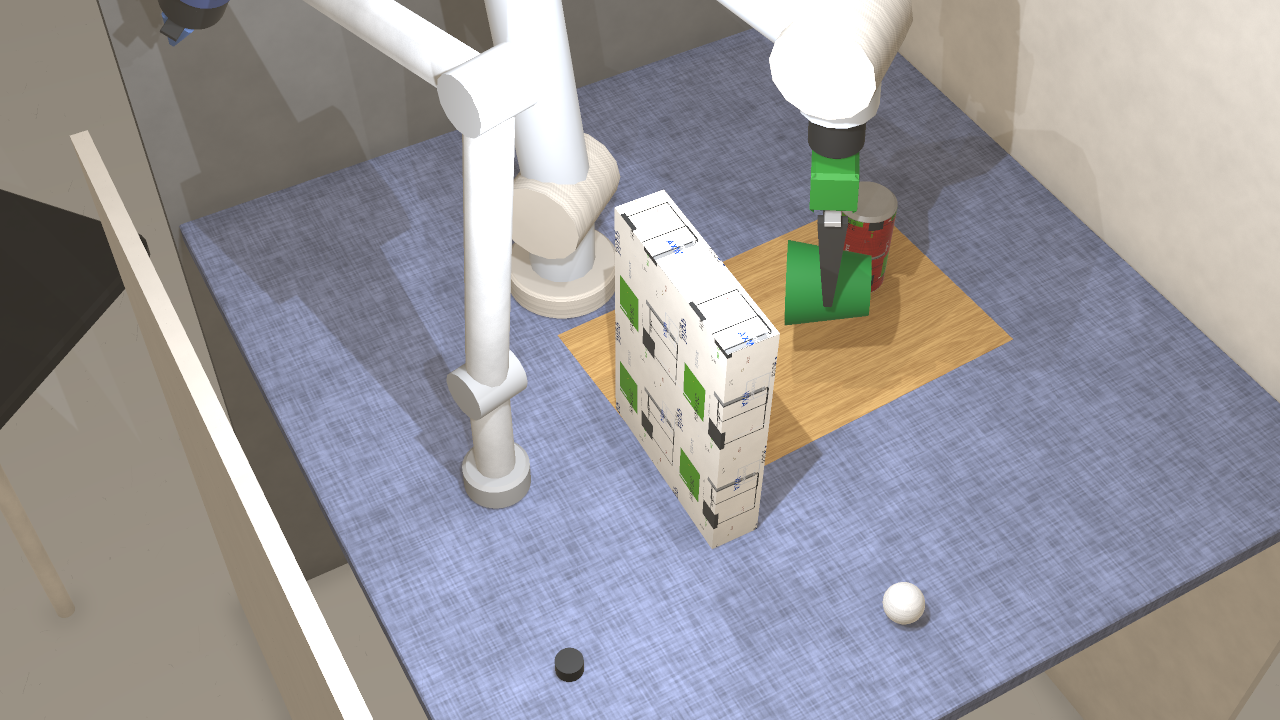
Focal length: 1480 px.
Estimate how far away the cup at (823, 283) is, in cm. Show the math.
Physical size: about 8.5 cm
Edges: (786, 282), (870, 286)
Size in pixels = sqrt((870 - 786)^2 + (286 - 282)^2) = 84 px
Distance from the camera = focal length * physical size / size in pixels = 1480 * 8.5 / 84 = 149.8 cm
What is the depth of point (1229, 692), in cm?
188.7
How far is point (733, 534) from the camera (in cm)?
147.5
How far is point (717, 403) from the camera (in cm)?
131.6
